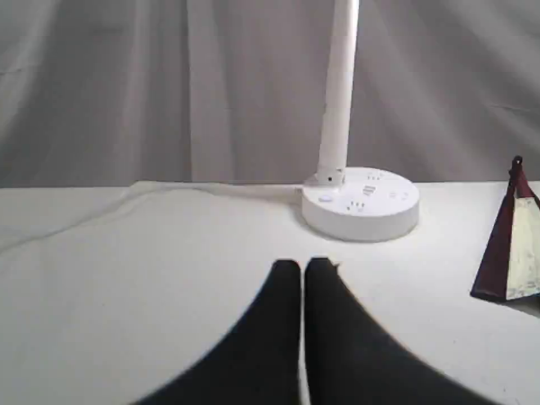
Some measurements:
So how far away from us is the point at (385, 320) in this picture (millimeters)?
Somewhere near 452 millimetres.
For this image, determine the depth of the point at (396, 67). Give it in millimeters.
Looks like 1423 millimetres.
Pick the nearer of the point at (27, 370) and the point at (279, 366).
It looks like the point at (279, 366) is nearer.
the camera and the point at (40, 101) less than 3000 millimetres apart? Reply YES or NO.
YES.
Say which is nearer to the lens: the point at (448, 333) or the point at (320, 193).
Pretty sure it's the point at (448, 333).
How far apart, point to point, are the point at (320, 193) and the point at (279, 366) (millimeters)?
My estimate is 544 millimetres.
